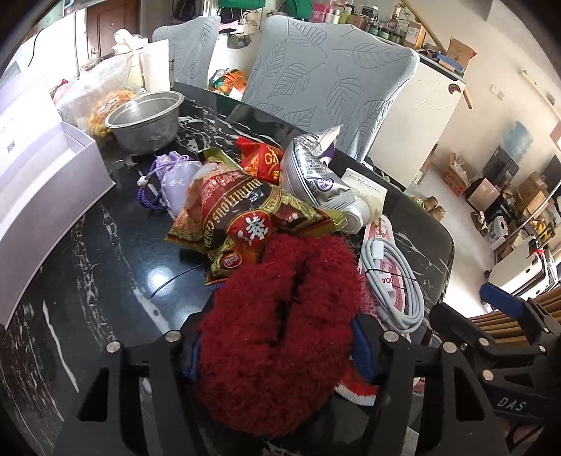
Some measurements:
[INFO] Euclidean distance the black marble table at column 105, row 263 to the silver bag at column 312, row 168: 0.18 m.
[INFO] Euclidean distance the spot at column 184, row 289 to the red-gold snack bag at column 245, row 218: 0.07 m.
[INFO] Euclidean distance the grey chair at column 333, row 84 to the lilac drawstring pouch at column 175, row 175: 0.46 m.
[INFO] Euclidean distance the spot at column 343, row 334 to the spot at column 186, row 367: 0.06 m.
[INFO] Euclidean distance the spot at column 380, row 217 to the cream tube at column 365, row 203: 0.04 m.
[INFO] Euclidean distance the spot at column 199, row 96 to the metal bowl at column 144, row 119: 0.22 m.
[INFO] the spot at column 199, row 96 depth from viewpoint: 0.32 m.
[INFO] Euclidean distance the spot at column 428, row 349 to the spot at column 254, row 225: 0.10 m.
